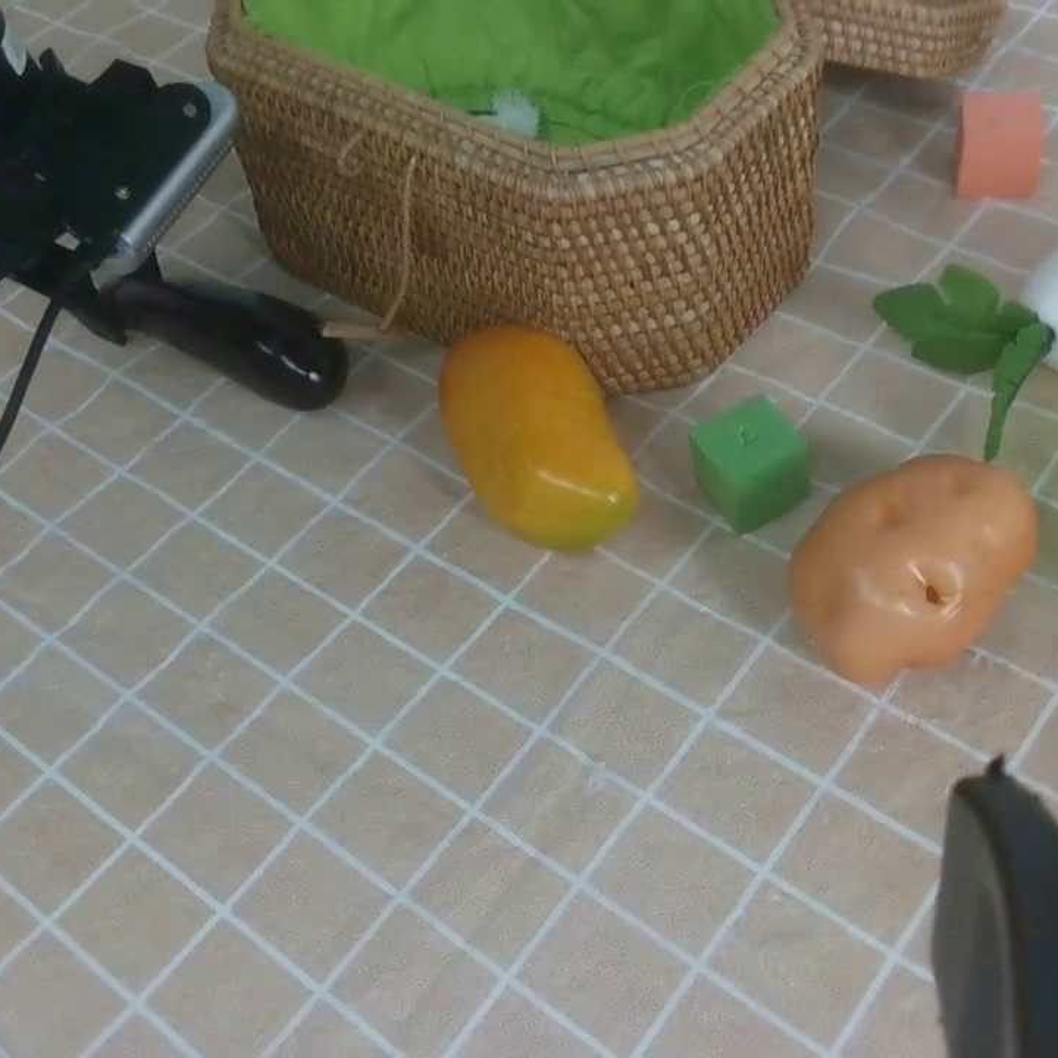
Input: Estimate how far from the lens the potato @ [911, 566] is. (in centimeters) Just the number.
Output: 45.2
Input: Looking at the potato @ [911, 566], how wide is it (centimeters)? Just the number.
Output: 9.0
